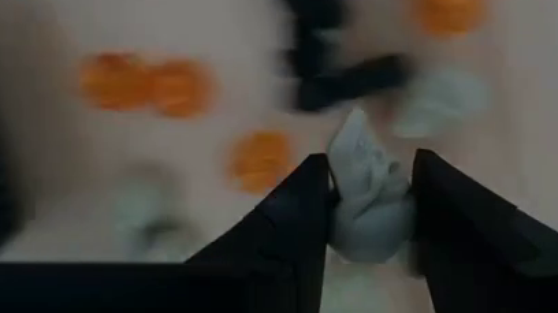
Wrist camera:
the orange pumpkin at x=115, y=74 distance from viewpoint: 159 millimetres
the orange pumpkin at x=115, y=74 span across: 25 millimetres
